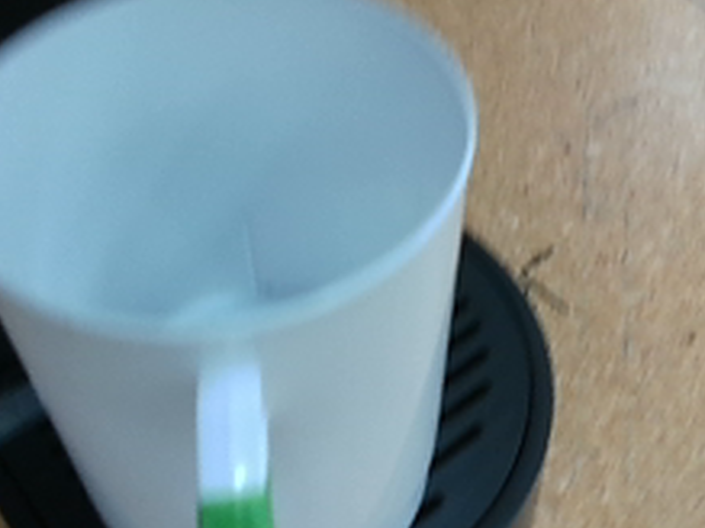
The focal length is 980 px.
> Hey, which is nearer the camera, the round drip tray at (497, 407) or the spot at pixel (297, 317)? Format: JSON
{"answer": "spot at pixel (297, 317)"}
> distance camera the cup at (207, 230)
I need it in centimetres. Format: JSON
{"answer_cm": 19.3}
> Tell me the distance from the viewpoint to the spot at pixel (272, 400). I need it in centimetres. Format: JSON
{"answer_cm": 12.8}
> Report the depth value at the spot at pixel (610, 407). I need it in centimetres. Format: JSON
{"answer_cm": 23.9}
